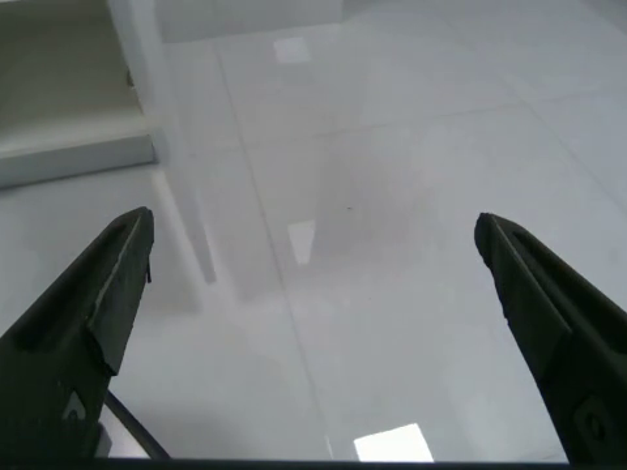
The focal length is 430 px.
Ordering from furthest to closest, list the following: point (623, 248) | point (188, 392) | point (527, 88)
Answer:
point (527, 88) → point (623, 248) → point (188, 392)

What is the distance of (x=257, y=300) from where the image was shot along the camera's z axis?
30.69 inches

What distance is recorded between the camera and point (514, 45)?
4.339ft

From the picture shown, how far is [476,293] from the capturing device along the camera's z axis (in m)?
0.822

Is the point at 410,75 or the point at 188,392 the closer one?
the point at 188,392

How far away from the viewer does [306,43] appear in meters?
1.261

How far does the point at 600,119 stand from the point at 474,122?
32.9cm

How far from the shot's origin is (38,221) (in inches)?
33.62

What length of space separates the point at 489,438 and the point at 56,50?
1187mm

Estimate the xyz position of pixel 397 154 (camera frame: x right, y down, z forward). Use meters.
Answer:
(0.199, -0.190, 1.025)

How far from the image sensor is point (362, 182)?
969mm

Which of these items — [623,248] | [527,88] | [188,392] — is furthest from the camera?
[527,88]

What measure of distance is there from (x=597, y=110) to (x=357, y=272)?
83.8 centimetres

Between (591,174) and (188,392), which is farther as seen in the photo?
(591,174)

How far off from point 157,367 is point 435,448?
46.0 cm

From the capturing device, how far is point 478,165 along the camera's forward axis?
1023 millimetres

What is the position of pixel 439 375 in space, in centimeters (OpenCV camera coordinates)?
(21.0, 23.5, 72.4)

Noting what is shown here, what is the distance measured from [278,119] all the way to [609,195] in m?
0.781

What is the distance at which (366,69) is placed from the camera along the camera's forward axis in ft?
3.960

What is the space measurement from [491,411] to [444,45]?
3.456 feet

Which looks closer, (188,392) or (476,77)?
(188,392)

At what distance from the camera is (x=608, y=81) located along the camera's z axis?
1235 millimetres

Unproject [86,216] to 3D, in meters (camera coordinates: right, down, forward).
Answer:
(-0.476, -0.039, 0.867)
